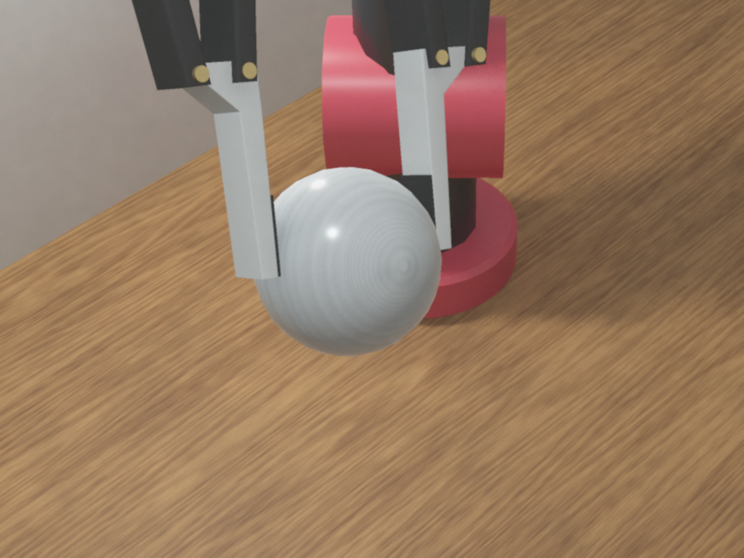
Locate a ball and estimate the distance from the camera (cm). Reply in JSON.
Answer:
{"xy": [351, 262], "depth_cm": 40.5}

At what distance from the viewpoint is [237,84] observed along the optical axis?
0.399 m

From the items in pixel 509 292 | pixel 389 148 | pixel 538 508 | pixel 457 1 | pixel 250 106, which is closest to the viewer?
pixel 250 106

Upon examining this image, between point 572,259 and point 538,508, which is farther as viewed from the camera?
point 572,259

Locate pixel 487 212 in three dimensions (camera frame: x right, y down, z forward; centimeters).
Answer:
(7.9, -4.6, 99.3)

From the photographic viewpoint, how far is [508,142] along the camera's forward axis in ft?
3.663

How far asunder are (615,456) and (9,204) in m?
0.448

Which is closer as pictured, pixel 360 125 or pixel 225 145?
pixel 225 145

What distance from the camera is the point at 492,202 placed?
39.41 inches

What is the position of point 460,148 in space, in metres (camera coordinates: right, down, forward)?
(0.055, -0.080, 0.887)

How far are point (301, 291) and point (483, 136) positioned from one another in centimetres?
48.8

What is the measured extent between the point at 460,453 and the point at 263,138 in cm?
49.4

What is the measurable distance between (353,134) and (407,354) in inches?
5.97

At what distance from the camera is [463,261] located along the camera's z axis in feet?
3.128

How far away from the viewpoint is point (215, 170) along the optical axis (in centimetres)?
110.2

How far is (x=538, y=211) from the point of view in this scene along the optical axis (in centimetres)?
104.9

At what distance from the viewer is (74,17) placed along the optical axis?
96.7cm

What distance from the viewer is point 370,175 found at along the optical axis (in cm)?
42.2
